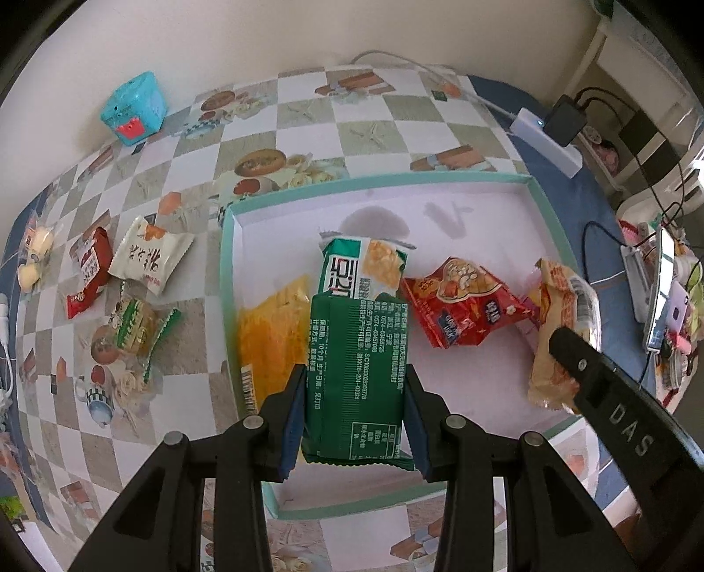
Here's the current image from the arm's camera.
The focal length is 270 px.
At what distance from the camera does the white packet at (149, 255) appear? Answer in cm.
approx. 18.5cm
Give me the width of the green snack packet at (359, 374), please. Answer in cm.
approx. 3.8cm
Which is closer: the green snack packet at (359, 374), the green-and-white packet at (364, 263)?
the green snack packet
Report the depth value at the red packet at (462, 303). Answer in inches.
approx. 6.2in
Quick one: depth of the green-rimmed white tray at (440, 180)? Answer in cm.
approx. 20.9cm
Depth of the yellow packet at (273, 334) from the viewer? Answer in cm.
approx. 14.8cm
